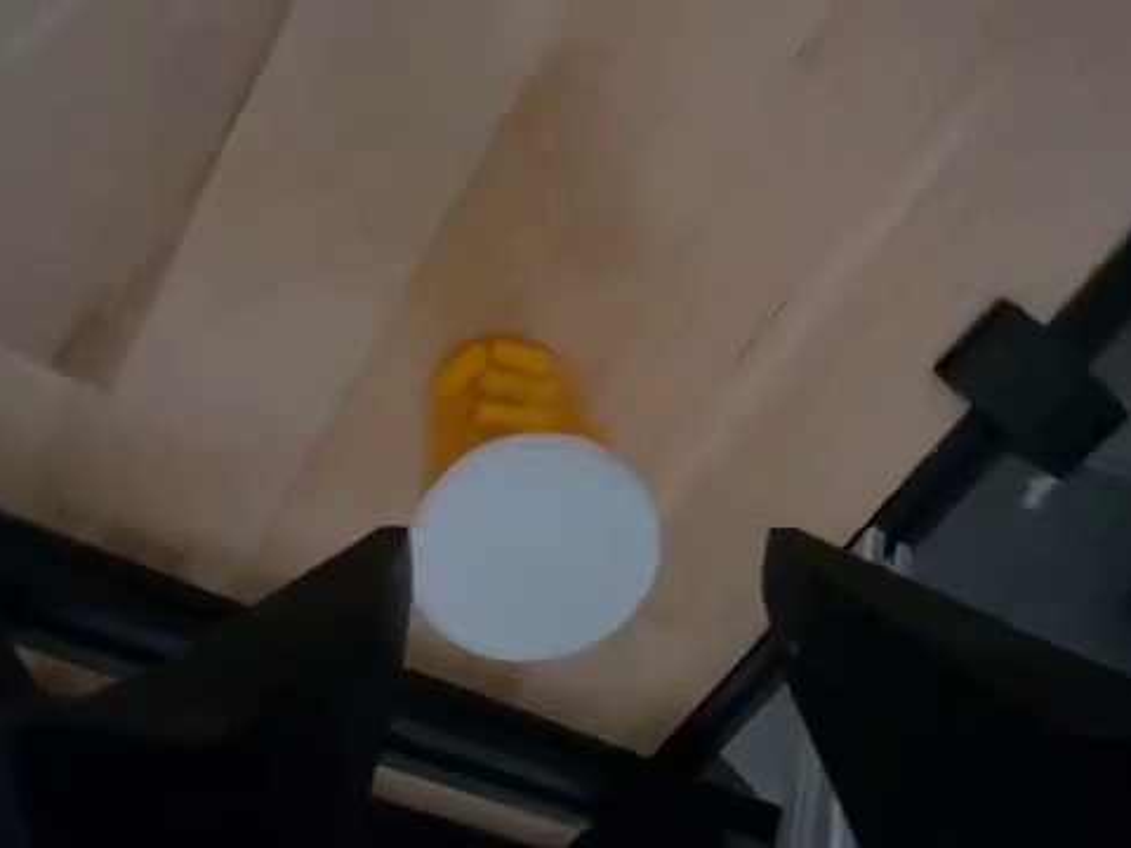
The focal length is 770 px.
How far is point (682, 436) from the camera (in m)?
0.20
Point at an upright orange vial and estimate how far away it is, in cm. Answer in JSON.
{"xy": [524, 524], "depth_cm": 13.1}
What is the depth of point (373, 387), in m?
0.19
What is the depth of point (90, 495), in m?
0.19
